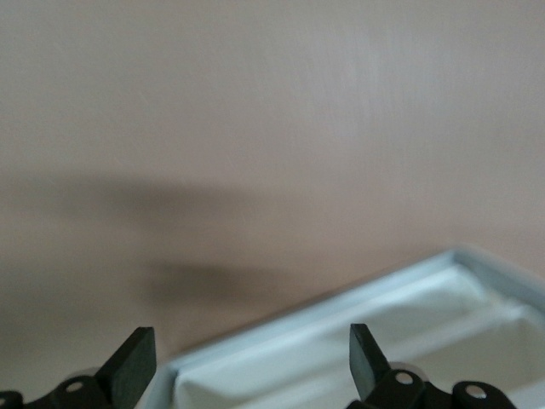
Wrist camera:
Between the point at column 130, row 354 and the point at column 469, row 257, the more distant from the lens is the point at column 469, row 257.
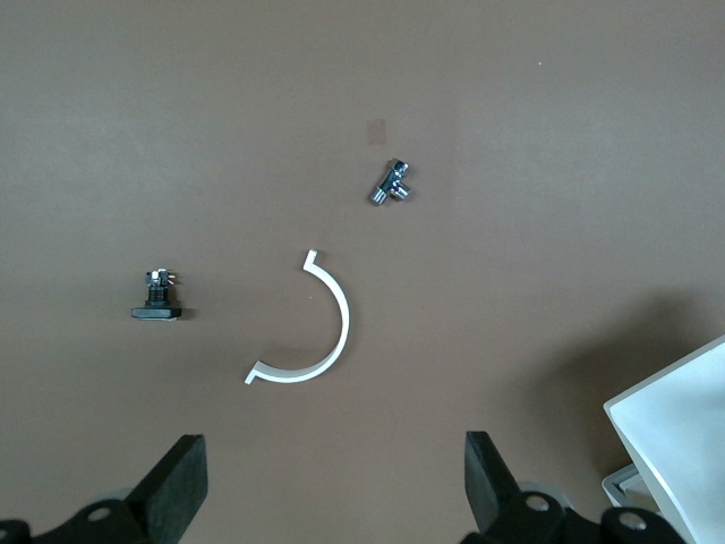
Between the point at column 701, row 520 and the point at column 135, row 473, the more distant from the lens is the point at column 135, row 473.
